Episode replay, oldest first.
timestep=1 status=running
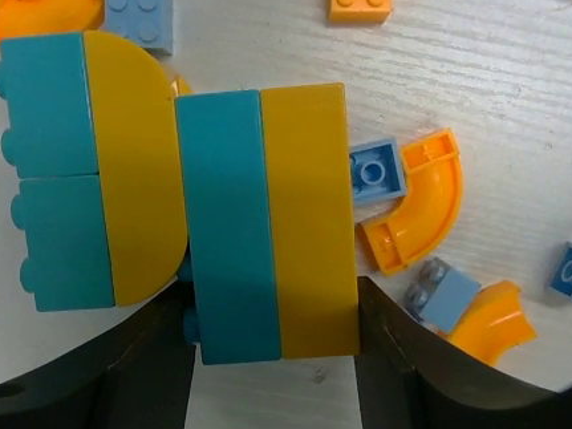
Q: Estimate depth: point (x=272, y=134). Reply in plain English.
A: 11.7 cm, roughly.
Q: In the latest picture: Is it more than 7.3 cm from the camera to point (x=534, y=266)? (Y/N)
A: Y
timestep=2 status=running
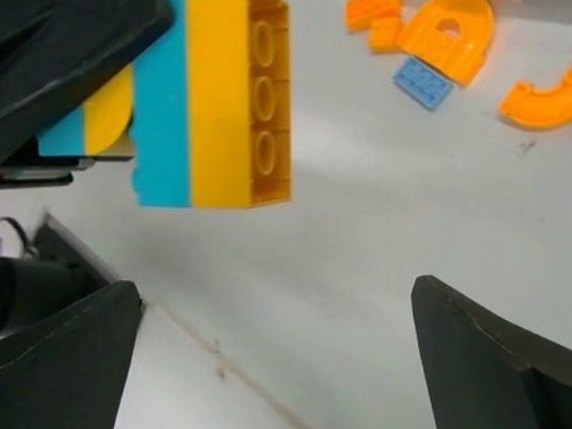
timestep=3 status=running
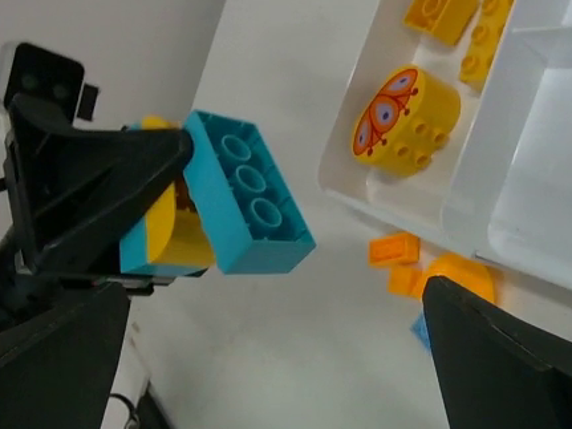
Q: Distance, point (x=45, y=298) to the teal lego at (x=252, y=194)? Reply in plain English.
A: 15.2 cm or so.
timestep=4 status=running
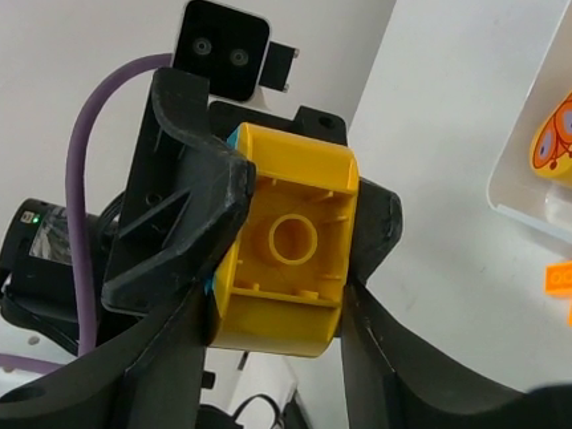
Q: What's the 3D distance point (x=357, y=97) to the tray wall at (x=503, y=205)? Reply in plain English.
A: They're about 48.5 cm apart.
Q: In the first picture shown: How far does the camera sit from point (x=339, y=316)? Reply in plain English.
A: 12.2 cm or so.
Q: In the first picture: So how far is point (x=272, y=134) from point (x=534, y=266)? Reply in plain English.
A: 9.0 cm or so.
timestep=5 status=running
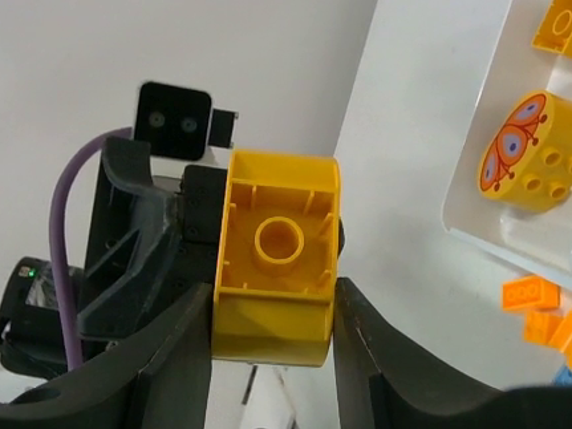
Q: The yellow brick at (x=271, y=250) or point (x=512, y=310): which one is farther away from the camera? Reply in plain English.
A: Point (x=512, y=310) is deeper.
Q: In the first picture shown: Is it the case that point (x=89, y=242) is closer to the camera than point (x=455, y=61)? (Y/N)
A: Y
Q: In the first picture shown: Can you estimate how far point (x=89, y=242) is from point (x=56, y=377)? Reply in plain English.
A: roughly 4.6 cm
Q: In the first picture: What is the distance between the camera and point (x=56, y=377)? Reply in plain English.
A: About 8.0 cm from the camera.
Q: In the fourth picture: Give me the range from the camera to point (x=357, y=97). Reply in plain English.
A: Looks like 73.8 cm.
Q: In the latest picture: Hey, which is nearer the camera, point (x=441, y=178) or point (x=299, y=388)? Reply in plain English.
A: Point (x=441, y=178) is the nearer one.
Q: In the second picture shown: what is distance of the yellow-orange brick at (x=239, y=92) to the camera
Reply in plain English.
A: The camera is 14.4 cm from the yellow-orange brick at (x=239, y=92).
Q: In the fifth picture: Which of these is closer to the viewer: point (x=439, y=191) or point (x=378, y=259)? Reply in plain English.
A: Point (x=439, y=191) is nearer.
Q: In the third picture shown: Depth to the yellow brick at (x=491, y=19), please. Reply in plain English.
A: Roughly 26.8 cm from the viewpoint.
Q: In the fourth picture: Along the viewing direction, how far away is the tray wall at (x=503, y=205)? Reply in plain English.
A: I'd estimate 28.0 cm.
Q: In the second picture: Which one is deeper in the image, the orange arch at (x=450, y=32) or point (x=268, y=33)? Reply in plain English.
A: The more distant is the orange arch at (x=450, y=32).
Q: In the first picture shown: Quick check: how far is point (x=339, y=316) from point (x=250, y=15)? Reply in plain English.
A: That's roughly 8.6 cm.
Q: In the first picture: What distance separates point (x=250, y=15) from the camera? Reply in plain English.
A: Close to 14.7 cm.
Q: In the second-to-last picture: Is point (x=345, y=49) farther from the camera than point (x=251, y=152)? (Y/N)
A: Y
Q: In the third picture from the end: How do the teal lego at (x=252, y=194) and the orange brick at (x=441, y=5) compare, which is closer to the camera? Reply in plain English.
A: The nearer one is the teal lego.
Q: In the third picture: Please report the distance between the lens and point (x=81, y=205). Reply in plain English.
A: The depth is 22.6 cm.
